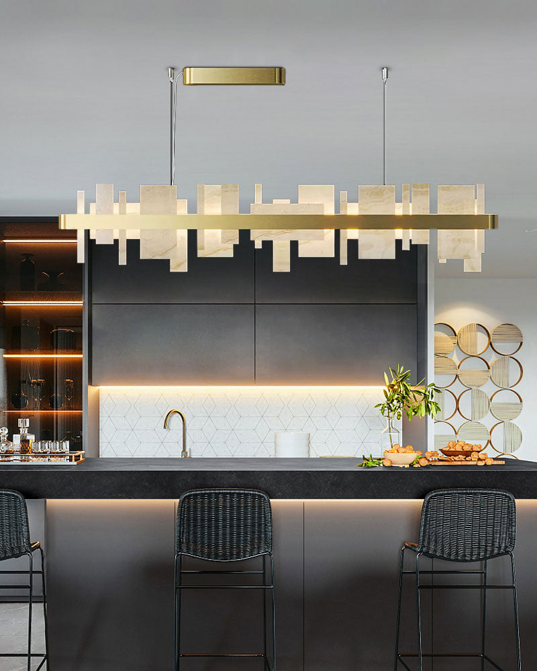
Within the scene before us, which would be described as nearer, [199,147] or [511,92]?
[511,92]

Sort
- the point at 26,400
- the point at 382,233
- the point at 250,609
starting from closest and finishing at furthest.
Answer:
the point at 382,233 → the point at 250,609 → the point at 26,400

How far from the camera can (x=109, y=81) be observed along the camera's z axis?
9.34 feet

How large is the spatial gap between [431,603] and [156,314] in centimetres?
285

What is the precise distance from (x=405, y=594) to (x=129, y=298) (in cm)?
293

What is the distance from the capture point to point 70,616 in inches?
131

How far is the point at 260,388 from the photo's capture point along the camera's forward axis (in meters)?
5.45

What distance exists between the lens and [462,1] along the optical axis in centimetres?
223

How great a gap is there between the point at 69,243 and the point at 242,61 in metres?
2.81

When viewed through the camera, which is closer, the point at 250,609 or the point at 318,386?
the point at 250,609

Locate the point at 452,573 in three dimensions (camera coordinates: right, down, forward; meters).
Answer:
(0.88, 1.14, 3.30)

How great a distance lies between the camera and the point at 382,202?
267cm

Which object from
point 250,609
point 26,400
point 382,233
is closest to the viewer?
point 382,233

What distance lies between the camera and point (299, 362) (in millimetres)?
5188

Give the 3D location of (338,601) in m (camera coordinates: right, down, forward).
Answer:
(0.34, 1.28, 3.33)

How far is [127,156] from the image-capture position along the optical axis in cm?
382

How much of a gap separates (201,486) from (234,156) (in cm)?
181

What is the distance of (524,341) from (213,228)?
5969mm

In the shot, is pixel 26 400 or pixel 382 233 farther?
pixel 26 400

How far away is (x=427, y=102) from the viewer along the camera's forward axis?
307cm

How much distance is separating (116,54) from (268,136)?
1.07 meters

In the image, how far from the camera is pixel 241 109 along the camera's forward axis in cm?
316

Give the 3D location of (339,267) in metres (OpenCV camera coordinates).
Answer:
(0.54, -0.52, 5.23)
